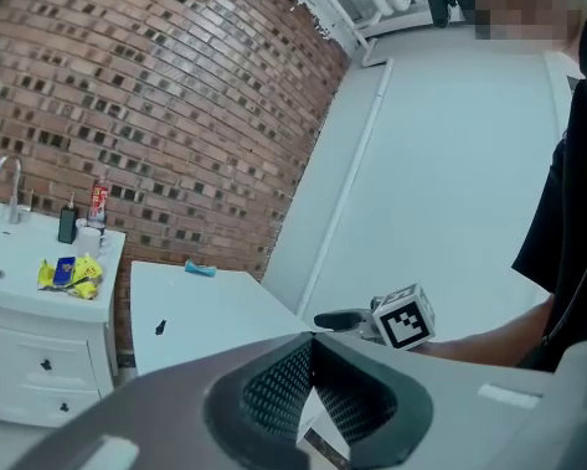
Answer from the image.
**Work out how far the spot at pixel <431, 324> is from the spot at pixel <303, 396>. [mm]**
Roughly 194 mm in a straight line.

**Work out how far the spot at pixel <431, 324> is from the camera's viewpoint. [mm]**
About 183 mm.

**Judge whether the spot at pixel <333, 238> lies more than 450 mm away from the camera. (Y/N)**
Y

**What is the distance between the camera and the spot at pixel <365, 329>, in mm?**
About 239 mm from the camera.

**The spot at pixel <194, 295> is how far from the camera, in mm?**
Estimated at 646 mm.

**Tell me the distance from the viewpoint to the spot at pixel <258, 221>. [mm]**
About 1129 mm.

